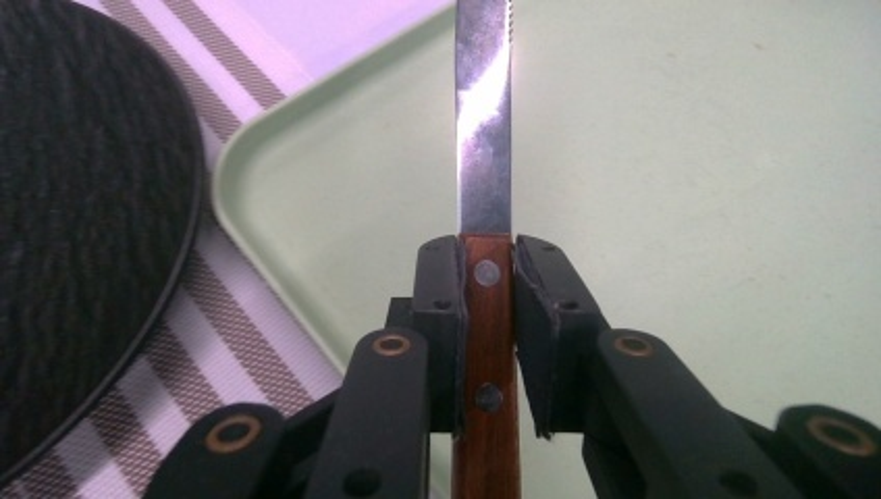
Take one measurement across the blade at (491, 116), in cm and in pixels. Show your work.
Actual size ≈ 1.2 cm
Edge pixels: (458, 116), (510, 116)
Apparent size = 510 - 458 = 52 px
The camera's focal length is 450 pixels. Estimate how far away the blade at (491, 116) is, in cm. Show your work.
Depth = focal length · actual size / apparent size = 450 · 1.2 / 52 = 10.4 cm
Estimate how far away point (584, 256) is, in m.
0.177
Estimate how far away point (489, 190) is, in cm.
10.2
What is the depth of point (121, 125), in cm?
17.1
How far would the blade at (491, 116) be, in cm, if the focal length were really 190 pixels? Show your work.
Depth = focal length · actual size / apparent size = 190 · 1.2 / 52 = 4.4 cm
